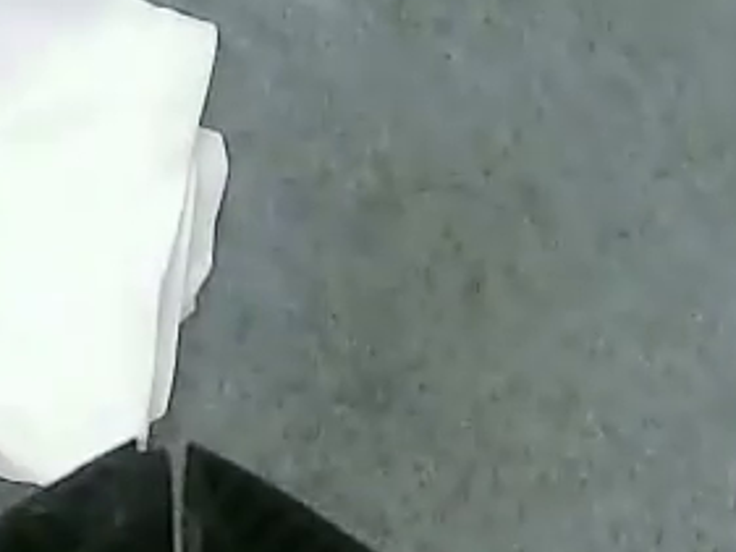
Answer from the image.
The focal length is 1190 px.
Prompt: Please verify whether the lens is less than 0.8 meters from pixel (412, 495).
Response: yes

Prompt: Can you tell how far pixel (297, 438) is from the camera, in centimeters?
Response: 37.4 centimeters

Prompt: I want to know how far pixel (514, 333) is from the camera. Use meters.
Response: 0.428 meters

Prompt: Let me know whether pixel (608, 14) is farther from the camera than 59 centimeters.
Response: no

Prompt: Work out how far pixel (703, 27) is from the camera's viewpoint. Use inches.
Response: 19.5 inches

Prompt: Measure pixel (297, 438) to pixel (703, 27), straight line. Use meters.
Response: 0.247 meters

